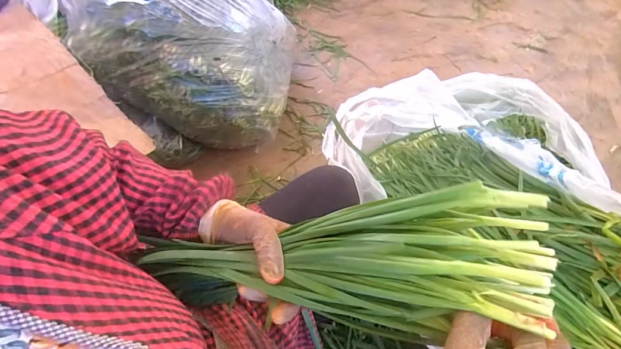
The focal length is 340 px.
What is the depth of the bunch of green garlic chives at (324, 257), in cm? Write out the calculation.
Opposite edges: (144, 271), (555, 252)
Physical span ≈ 38.3 cm
Span in pixels = sqrt((555 - 144)^2 + (271 - 252)^2) = 411 px
Depth = focal length * physical span / span in pixels = 340 * 38.3 / 411 = 31.7 cm
